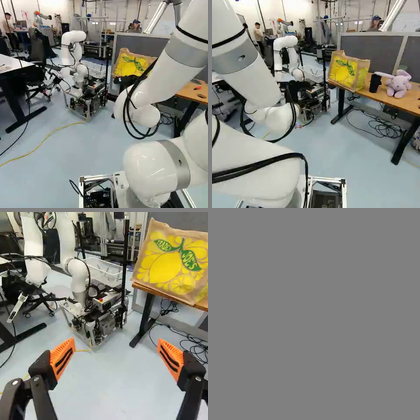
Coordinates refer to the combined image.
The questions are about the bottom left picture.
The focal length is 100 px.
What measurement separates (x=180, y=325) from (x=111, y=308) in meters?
0.917

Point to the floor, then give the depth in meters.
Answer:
(112, 385), 0.846 meters

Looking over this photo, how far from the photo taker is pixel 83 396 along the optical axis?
2.668ft

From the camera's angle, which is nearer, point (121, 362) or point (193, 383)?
point (193, 383)

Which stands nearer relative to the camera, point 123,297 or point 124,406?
point 124,406

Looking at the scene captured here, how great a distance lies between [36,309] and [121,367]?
1642 millimetres

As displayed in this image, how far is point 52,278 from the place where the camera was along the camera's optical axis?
288.6cm

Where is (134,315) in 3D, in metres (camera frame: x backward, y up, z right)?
(-1.527, 0.013, 0.465)

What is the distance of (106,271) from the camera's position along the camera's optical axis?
1.240 m

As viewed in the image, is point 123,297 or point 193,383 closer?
point 193,383

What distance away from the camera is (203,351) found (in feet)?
3.153

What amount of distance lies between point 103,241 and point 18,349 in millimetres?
3705

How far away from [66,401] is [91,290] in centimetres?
95.5

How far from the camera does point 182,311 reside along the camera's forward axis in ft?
3.753

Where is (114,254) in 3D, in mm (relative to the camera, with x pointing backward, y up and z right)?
(-3495, 2041, 353)

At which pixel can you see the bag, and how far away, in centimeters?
(170, 259), 55.1 centimeters

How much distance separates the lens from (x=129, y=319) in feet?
4.794

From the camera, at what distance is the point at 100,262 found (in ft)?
4.005

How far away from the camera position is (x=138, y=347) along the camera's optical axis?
1.096 meters
